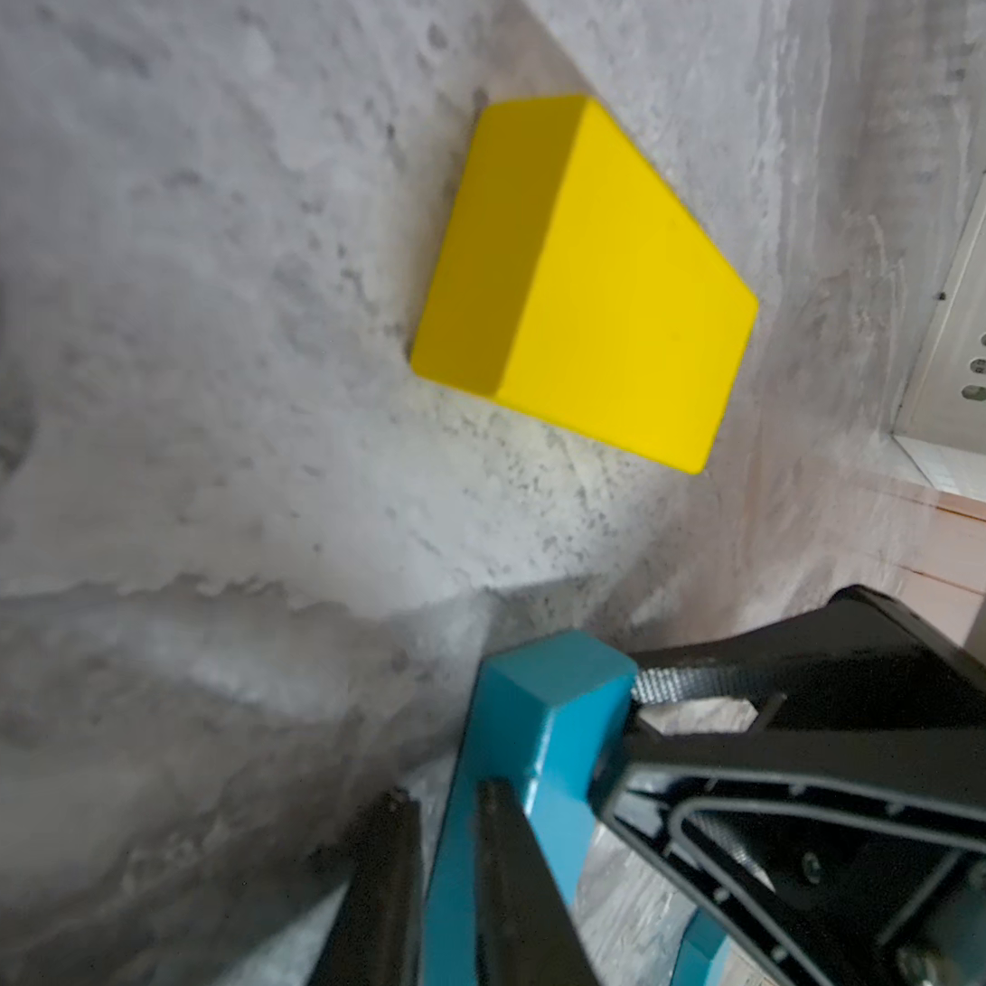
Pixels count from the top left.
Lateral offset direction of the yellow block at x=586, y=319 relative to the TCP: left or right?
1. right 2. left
1
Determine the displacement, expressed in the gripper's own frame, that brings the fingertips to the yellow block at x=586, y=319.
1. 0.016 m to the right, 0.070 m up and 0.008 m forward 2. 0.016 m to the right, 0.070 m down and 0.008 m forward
1
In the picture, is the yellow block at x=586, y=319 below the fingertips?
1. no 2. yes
1
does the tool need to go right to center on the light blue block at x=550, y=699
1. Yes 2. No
1
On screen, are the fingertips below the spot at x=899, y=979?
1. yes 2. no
2
